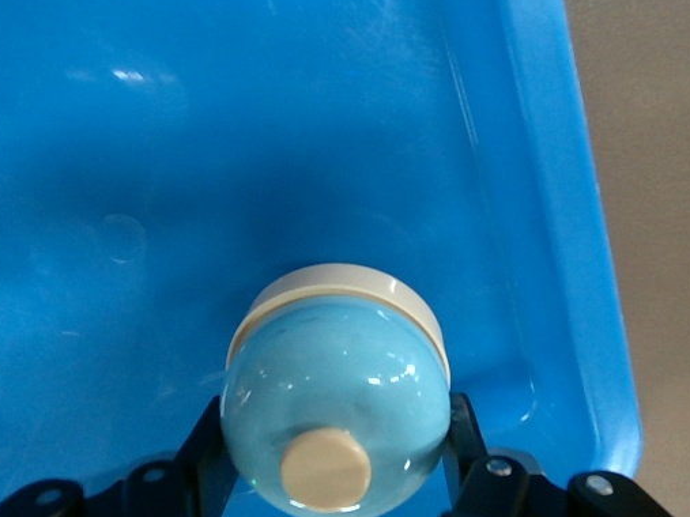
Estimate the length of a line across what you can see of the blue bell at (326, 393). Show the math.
Actual span ≈ 5.4 cm
Edge pixels: (222, 393), (449, 393)
Apparent span = 449 - 222 = 227 px
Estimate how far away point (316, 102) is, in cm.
15.3
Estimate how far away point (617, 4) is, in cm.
14.9
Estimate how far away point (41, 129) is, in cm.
15.6
